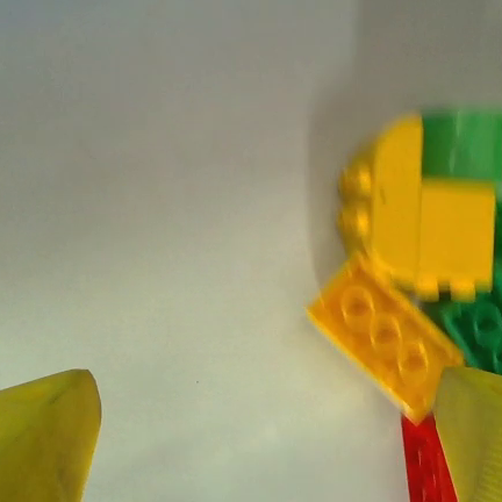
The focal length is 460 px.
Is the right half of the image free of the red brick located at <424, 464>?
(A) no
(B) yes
A
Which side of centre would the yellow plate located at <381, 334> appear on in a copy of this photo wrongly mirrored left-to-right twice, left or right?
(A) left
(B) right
B
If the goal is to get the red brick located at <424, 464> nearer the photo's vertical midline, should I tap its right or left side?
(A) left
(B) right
B
